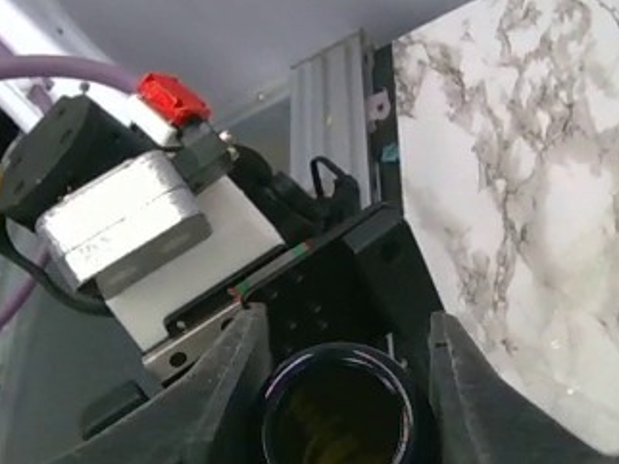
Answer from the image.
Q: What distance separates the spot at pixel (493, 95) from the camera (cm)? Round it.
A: Approximately 64 cm
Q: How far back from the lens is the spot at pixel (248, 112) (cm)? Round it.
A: Approximately 87 cm
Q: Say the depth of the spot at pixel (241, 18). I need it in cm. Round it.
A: Approximately 79 cm
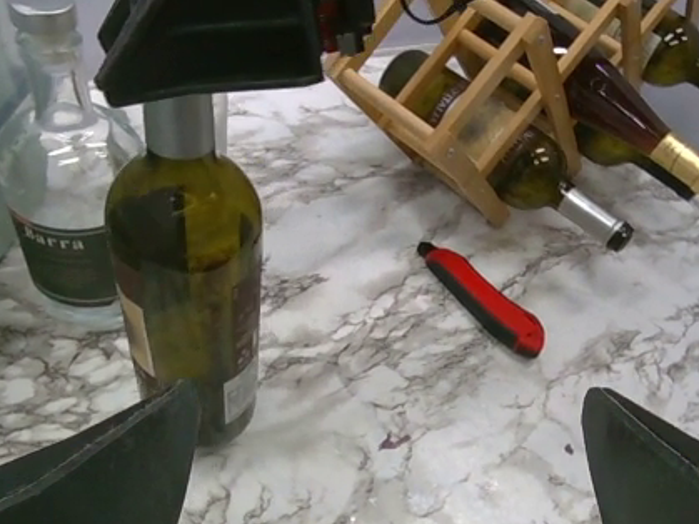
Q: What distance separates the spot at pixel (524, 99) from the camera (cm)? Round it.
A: Approximately 60 cm
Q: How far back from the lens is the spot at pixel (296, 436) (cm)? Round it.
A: Approximately 49 cm
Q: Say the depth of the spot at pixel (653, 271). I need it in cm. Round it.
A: Approximately 68 cm
